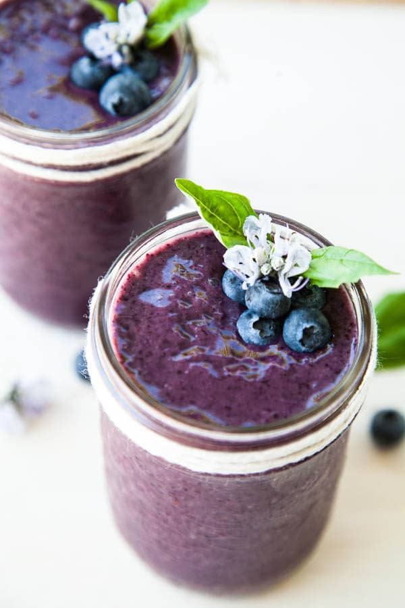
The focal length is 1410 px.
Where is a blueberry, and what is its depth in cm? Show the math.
Location: (125, 94)
Edges: (100, 98), (149, 90)
Size in the image = sqrt((149 - 100)**2 + (98 - 90)**2) = 50 px
True size ~ 1.7 cm
Depth = focal length * true size / size in the image = 1410 * 1.7 / 50 = 47.9 cm
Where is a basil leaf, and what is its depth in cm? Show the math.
Location: (340, 267)
Edges: (304, 273), (396, 273)
Size in the image = 396 - 304 = 92 px
True size ~ 2.6 cm
Depth = focal length * true size / size in the image = 1410 * 2.6 / 92 = 39.8 cm
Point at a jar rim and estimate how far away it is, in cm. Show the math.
Location: (198, 427)
Edges: (90, 324), (358, 389)
Size in the image = sqrt((358 - 90)**2 + (389 - 324)**2) = 276 px
True size ~ 7.6 cm
Depth = focal length * true size / size in the image = 1410 * 7.6 / 276 = 38.8 cm
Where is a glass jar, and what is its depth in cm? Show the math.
Location: (219, 470)
Edges: (122, 254), (276, 578)
Size in the image = sqrt((276 - 122)**2 + (578 - 254)**2) = 359 px
True size ~ 10.3 cm
Depth = focal length * true size / size in the image = 1410 * 10.3 / 359 = 40.5 cm
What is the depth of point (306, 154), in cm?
57.0
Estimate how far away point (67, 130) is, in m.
0.466
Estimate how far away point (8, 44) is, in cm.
49.2
